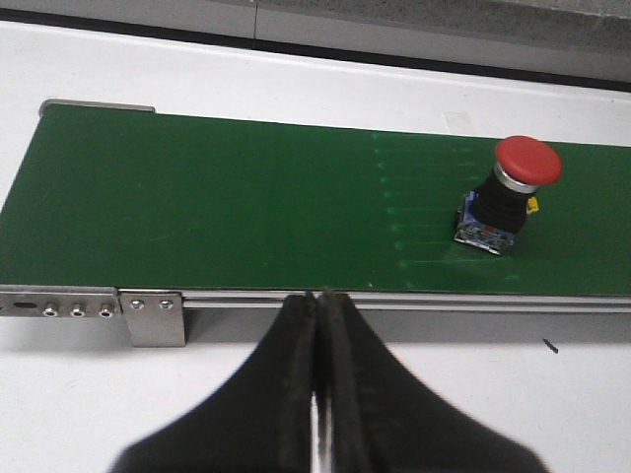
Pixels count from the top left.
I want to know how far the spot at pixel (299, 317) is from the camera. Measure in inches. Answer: Roughly 4.0 in.
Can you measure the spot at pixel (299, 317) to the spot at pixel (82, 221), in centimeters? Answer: About 23.8 cm apart.
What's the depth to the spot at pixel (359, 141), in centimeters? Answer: It's roughly 37.9 cm from the lens.
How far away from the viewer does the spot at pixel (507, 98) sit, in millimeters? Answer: About 568 mm from the camera.
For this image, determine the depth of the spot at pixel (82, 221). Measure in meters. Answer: The camera is 0.294 m from the spot at pixel (82, 221).
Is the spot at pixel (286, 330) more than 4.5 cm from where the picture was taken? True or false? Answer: true
